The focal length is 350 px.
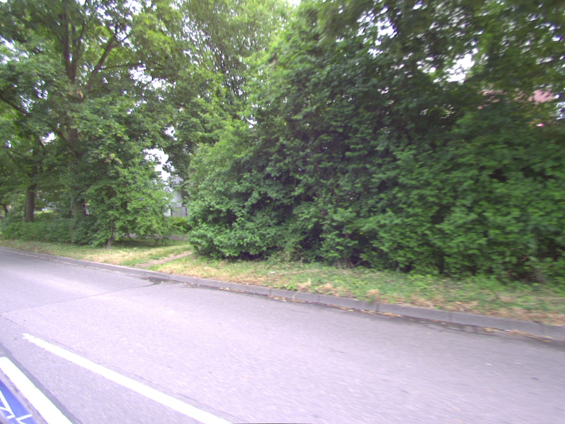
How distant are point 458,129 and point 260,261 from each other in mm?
5130

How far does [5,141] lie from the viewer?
56.1ft

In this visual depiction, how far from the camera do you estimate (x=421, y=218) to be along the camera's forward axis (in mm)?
6163

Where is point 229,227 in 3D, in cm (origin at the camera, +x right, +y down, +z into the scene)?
(-138, 39, 908)

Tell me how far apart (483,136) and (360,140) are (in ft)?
6.43

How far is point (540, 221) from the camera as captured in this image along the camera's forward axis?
16.8 ft

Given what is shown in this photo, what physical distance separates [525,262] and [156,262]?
9.38 metres

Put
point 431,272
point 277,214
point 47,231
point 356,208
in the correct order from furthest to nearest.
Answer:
point 47,231 > point 277,214 > point 356,208 > point 431,272

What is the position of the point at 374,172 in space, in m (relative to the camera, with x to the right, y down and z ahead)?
(1.74, -0.73, 6.75)

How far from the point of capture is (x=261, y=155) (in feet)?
27.4

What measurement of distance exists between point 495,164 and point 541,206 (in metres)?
0.84

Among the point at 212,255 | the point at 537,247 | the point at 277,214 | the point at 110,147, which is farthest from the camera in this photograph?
the point at 110,147

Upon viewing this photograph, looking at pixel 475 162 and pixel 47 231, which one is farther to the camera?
pixel 47 231

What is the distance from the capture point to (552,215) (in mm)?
5083

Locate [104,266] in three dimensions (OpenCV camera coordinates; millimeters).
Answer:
(-5181, 1539, 10153)

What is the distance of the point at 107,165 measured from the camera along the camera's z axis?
1195cm

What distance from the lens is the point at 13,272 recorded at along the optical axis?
397 inches

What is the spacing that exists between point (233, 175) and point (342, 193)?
2.77 m

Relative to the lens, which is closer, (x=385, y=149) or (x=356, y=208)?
(x=385, y=149)

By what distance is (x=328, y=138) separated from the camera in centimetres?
706

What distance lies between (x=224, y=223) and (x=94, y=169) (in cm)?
638

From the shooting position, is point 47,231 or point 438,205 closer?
point 438,205

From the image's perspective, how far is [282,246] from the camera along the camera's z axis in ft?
27.7
